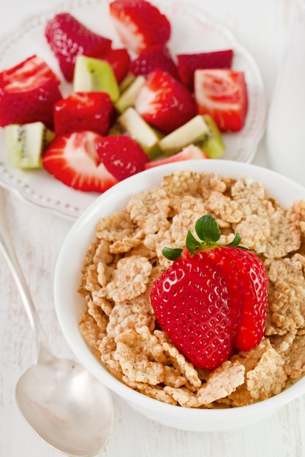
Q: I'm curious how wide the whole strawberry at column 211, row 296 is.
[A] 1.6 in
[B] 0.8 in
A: A
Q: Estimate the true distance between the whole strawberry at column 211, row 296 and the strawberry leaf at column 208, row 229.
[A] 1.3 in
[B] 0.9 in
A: B
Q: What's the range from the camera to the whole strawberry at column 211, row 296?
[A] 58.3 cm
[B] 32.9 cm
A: B
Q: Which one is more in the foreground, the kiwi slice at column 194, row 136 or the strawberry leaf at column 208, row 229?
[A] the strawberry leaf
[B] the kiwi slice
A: A
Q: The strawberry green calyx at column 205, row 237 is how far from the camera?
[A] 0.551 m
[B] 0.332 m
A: B
